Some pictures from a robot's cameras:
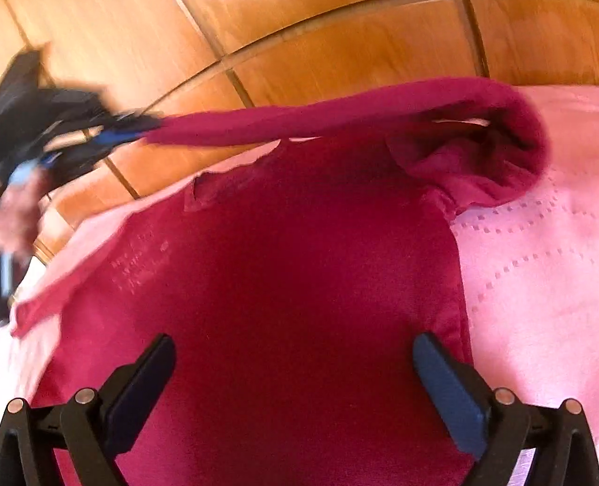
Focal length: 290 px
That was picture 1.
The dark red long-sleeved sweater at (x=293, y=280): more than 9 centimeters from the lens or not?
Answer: yes
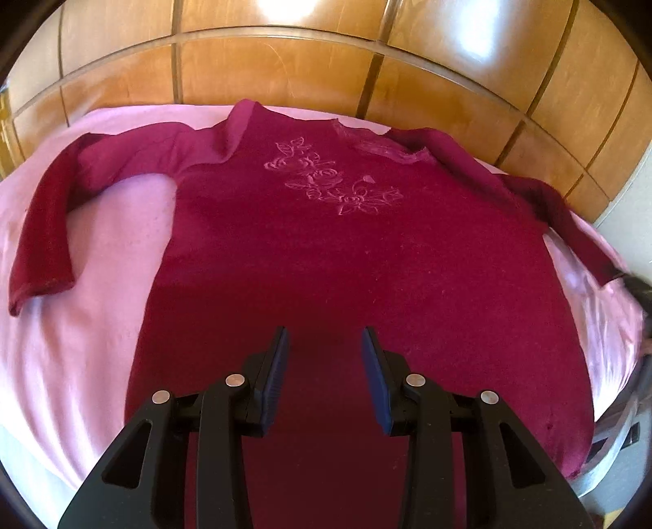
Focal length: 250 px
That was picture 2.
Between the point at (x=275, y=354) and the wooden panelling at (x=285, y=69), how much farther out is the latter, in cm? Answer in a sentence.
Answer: The front-to-back separation from the point at (x=275, y=354) back to the wooden panelling at (x=285, y=69) is 23.6 centimeters.
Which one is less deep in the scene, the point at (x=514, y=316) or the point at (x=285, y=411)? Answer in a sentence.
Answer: Out of the point at (x=514, y=316) and the point at (x=285, y=411), closest to the camera is the point at (x=285, y=411).
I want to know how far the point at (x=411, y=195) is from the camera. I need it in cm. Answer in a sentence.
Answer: Seen from the camera, the point at (x=411, y=195) lies at a depth of 24.9 centimeters.
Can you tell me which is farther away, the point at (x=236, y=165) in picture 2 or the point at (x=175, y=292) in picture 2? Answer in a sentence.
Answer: Between the point at (x=175, y=292) in picture 2 and the point at (x=236, y=165) in picture 2, the one that lies farther from the camera is the point at (x=236, y=165) in picture 2.
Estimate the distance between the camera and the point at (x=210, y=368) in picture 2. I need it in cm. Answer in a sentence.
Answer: From where the picture was taken, the point at (x=210, y=368) in picture 2 is about 12.8 centimeters away.
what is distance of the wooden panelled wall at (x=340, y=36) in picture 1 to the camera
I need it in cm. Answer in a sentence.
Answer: Along the camera's viewing axis, the wooden panelled wall at (x=340, y=36) in picture 1 is 32.3 centimeters out.
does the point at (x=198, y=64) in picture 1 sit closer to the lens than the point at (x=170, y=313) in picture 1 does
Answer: no
